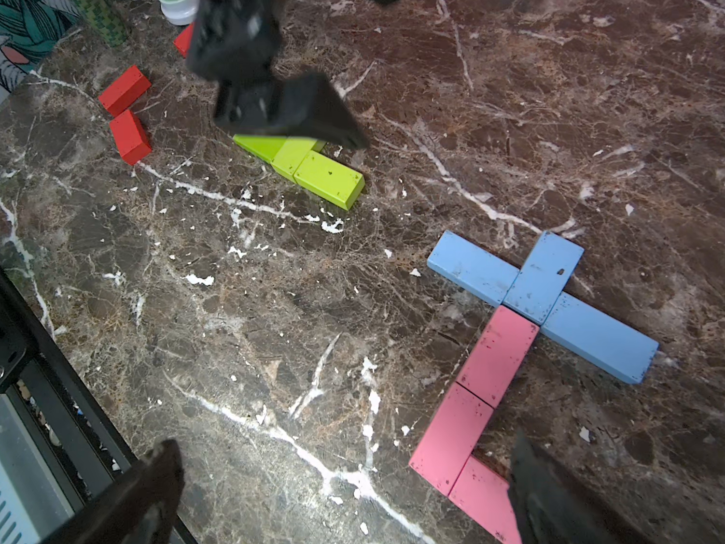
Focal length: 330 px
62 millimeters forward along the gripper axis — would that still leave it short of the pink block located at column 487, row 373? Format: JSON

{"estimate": true}

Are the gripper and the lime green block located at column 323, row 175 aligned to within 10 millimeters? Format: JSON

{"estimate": false}

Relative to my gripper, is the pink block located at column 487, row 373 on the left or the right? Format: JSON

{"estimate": "right"}

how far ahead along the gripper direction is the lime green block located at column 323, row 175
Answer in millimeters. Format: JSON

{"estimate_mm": 239}

